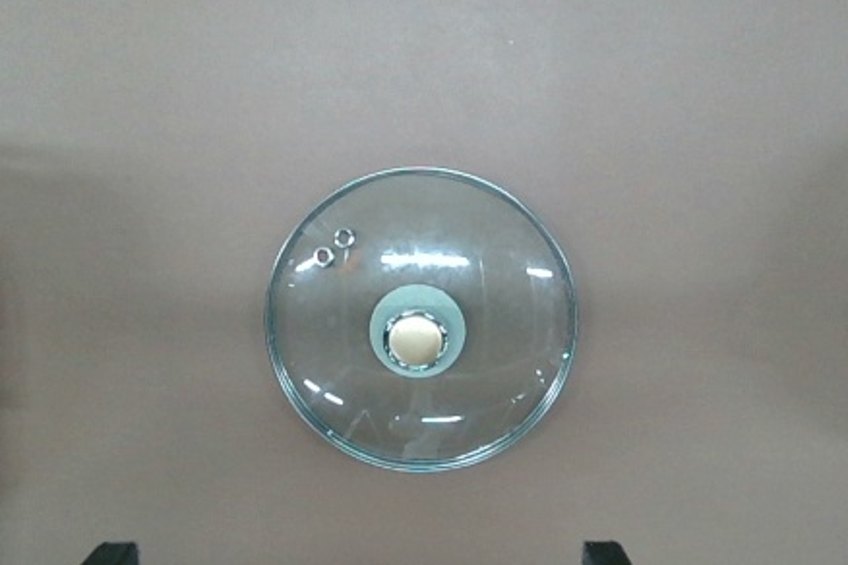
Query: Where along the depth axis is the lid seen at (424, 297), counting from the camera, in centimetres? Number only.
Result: 55.2
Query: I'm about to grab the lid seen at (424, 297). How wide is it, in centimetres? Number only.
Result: 23.9
